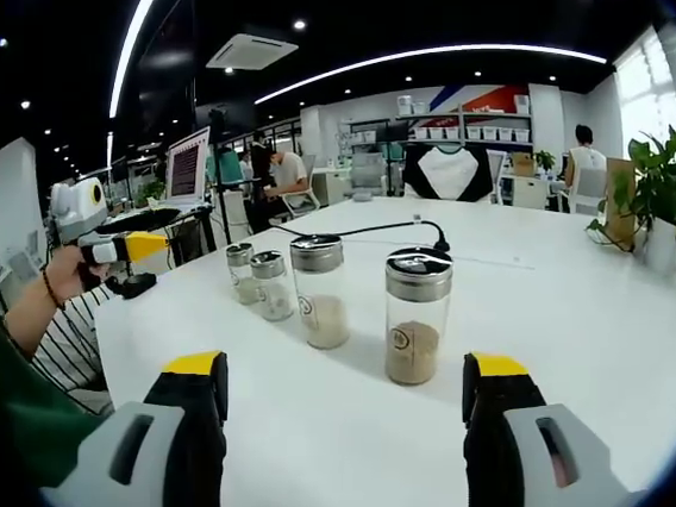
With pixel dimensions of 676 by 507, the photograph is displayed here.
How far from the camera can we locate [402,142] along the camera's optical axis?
3512 millimetres

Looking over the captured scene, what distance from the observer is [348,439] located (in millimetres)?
161

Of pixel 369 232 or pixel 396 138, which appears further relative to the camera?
pixel 396 138

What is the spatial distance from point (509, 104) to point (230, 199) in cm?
496.9

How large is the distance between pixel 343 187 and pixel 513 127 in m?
3.411

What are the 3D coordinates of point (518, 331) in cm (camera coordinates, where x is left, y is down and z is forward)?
(-22.0, 9.8, 24.0)

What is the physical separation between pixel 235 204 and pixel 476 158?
1.981 m

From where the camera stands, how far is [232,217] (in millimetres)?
2167

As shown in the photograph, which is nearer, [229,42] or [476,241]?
[476,241]

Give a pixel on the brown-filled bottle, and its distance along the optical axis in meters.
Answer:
(418, 317), 0.180 meters

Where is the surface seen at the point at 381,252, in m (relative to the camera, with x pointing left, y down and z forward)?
(-0.091, -0.001, 0.520)

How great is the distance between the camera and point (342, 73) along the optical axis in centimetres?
431.5

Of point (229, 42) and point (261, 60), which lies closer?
point (229, 42)

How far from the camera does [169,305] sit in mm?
376

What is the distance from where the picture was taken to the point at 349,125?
5.322 meters

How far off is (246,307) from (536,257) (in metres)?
0.562

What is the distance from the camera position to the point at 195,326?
0.317 metres

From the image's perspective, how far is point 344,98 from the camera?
5.104 meters
